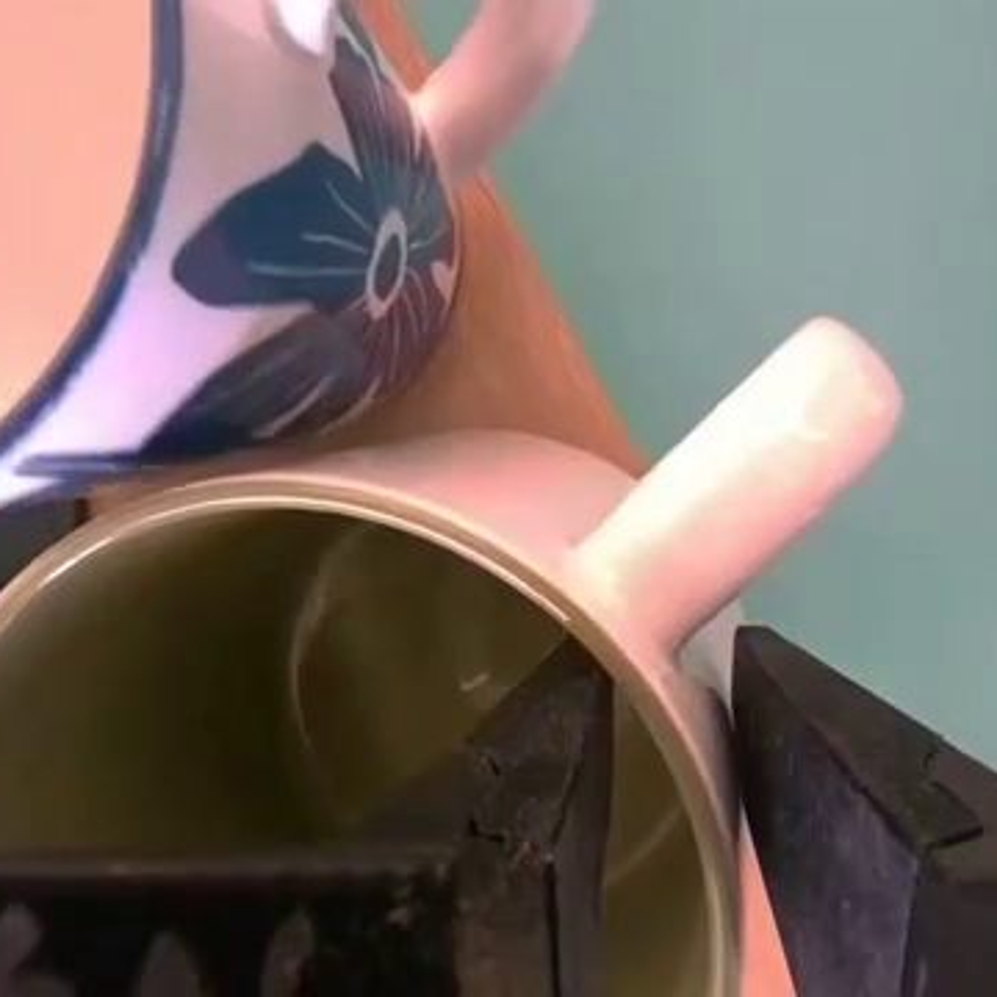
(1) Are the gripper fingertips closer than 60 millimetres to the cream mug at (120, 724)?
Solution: no
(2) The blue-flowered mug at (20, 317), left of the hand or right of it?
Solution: left
